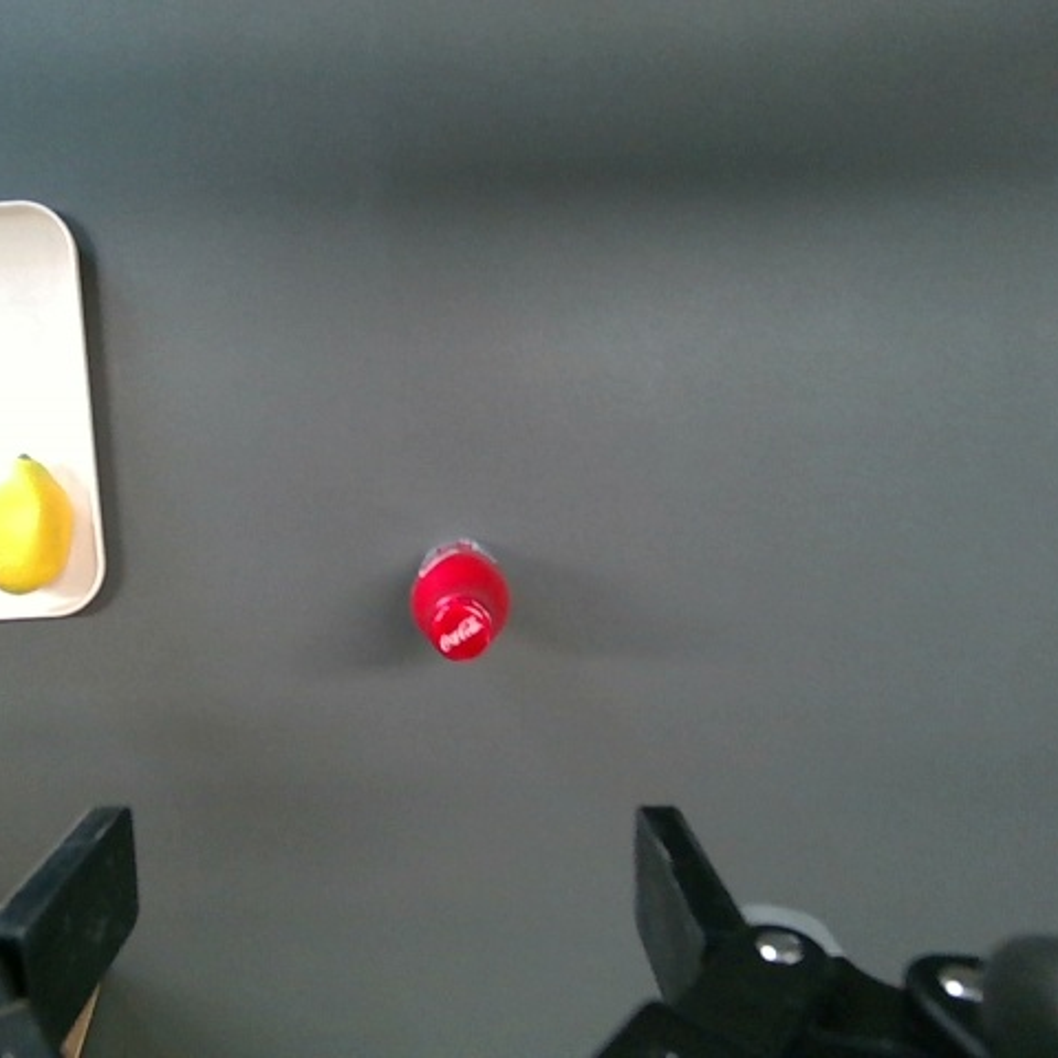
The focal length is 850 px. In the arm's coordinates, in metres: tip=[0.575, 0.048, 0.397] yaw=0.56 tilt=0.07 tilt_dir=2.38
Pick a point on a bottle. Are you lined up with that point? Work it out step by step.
Bottle: pixel (459, 600)
Spot straight below the gripper: (423, 594)
Offset right in the picture ≈ 0.019 m
Offset up in the picture ≈ 0.000 m
Picture right, in the arm's axes = (cos(yaw), sin(yaw)) = (cos(0.56), sin(0.56)) = (0.847, 0.531)
Picture up, in the arm's axes = (-sin(yaw), cos(yaw)) = (-0.531, 0.847)
Move = offset right × picture right + offset up × picture up = 0.019 × (0.847, 0.531) + 0.000 × (-0.531, 0.847) = (0.016, 0.010) m
New position = tip + move = (0.575, 0.048) + (0.016, 0.010) = (0.591, 0.058) m
Distance to move = √(0.016² + 0.010²) = 0.019 m
Lined up (within 0.02 m)? 0.019 < 0.02, so yes
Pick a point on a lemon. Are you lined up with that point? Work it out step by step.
Lemon: pixel (25, 516)
Spot straight below the gripper: (423, 594)
Offset right in the picture ≈ -0.241 m
Offset up in the picture ≈ 0.043 m
Picture right, in the arm's axes = (cos(yaw), sin(yaw)) = (cos(0.56), sin(0.56)) = (0.847, 0.531)
Picture up, in the arm's axes = (-sin(yaw), cos(yaw)) = (-0.531, 0.847)
Move = offset right × picture right + offset up × picture up = -0.241 × (0.847, 0.531) + 0.043 × (-0.531, 0.847) = (-0.227, -0.092) m
New position = tip + move = (0.575, 0.048) + (-0.227, -0.092) = (0.348, -0.044) m
Distance to move = √((-0.227)² + (-0.092)²) = 0.245 m
Lined up (within 0.02 m)? 0.245 ≥ 0.02, so no
